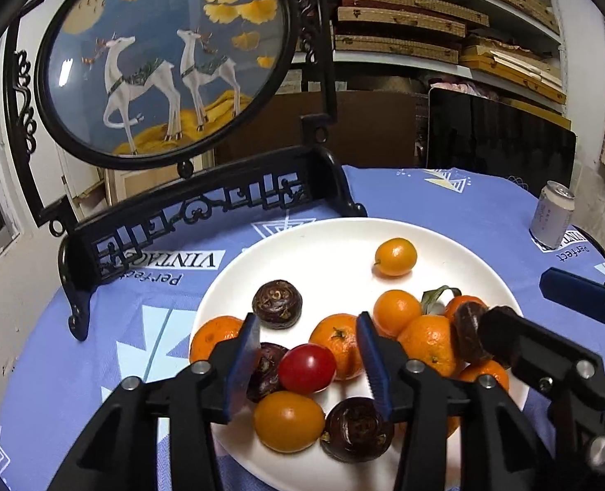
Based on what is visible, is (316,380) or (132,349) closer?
(316,380)

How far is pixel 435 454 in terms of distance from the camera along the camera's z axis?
37mm

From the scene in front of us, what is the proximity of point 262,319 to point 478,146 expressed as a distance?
41.74 inches

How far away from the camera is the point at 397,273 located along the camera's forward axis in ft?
0.71

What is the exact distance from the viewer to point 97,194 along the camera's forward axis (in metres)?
0.99

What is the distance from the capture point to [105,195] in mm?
1049

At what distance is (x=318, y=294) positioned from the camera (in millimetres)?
220

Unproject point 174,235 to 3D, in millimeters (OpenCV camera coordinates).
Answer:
(-184, -15, 331)

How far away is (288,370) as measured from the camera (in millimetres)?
119

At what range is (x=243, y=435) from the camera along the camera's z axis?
0.361ft

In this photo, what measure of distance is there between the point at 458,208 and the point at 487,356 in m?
0.30

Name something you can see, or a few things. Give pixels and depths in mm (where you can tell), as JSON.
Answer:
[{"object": "drink can", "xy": [552, 214]}, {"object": "lone kumquat", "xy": [396, 258], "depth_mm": 214}, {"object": "white plate", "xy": [470, 266], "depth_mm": 200}, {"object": "black carved stand", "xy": [189, 216], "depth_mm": 289}]

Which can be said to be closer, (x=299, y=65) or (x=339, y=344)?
(x=339, y=344)

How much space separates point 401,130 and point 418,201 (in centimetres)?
70.0

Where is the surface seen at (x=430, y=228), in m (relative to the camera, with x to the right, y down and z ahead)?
(0.169, -0.024, 0.305)

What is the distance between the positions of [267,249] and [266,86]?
18.3cm

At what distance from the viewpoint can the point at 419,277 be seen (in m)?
0.22

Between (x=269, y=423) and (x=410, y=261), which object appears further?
(x=410, y=261)
